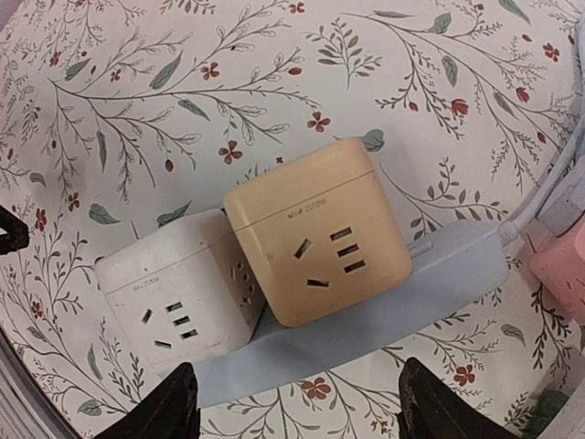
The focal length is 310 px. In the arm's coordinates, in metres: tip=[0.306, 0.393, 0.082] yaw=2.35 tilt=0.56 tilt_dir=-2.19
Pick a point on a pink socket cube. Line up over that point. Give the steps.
Pink socket cube: at (558, 264)
Spot straight below the gripper: (304, 354)
Error right in the image ≈ 0.129 m
Error up in the image ≈ 0.030 m
Image right, in the arm's axes = (cos(yaw), sin(yaw)) = (cos(2.35), sin(2.35)) = (-0.703, 0.711)
Image up, in the arm's axes = (-sin(yaw), cos(yaw)) = (-0.711, -0.703)
Move = error right * image right + error up * image up = 0.129 * (-0.703, 0.711) + 0.030 * (-0.711, -0.703) = (-0.112, 0.071) m
Goal = tip + move = (0.306, 0.393) + (-0.112, 0.071) = (0.194, 0.464) m
Length of the move = sqrt((-0.112)^2 + 0.071^2) = 0.133 m
Lined up before the move (within 0.02 m)? 0.133 >= 0.02, so no
